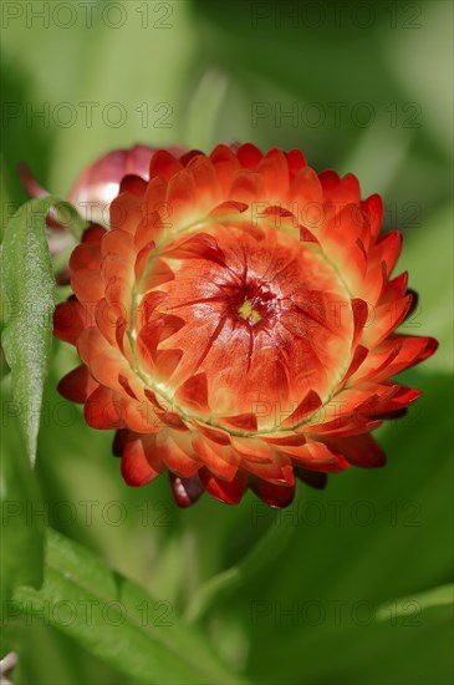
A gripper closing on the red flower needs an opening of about 4.3 centimetres.
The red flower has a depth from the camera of 19.6 centimetres.
